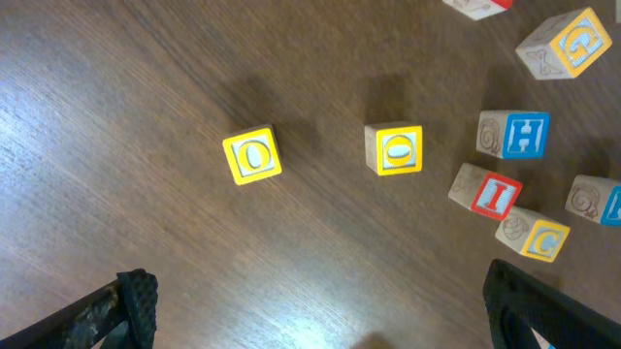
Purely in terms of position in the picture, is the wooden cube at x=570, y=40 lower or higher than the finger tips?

higher

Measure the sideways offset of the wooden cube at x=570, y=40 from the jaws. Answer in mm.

right 162

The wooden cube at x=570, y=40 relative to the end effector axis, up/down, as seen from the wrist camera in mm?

up 62

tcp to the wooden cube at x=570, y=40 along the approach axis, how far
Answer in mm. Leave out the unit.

141

